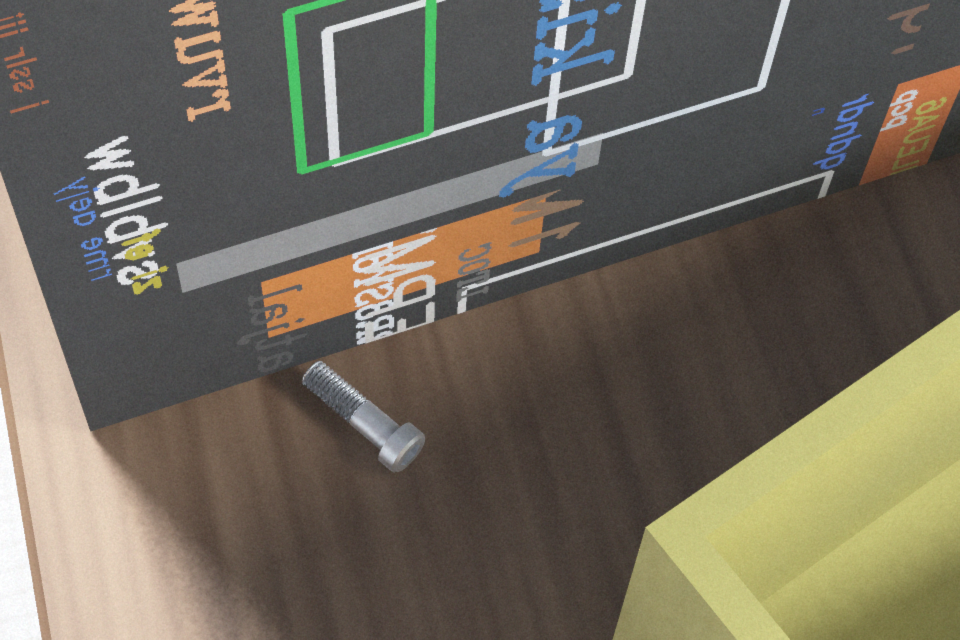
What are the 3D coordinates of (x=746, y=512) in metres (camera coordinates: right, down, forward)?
(0.040, 0.029, 0.295)

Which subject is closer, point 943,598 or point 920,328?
point 943,598

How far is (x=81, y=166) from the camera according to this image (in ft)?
0.979

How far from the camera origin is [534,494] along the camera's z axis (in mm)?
373

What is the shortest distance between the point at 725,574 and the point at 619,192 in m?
0.103

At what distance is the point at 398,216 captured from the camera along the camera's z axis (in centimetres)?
34.7

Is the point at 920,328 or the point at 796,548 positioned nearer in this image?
the point at 796,548

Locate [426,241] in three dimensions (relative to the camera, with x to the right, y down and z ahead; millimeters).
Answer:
(-10, -14, 359)

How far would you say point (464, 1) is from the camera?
298 mm

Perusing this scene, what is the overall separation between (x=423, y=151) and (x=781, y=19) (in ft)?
0.215

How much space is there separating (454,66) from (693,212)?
0.092 metres

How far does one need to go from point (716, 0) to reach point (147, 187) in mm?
98

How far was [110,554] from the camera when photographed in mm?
365

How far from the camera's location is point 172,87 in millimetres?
290

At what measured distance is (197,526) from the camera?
368mm

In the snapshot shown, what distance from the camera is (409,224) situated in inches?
13.83
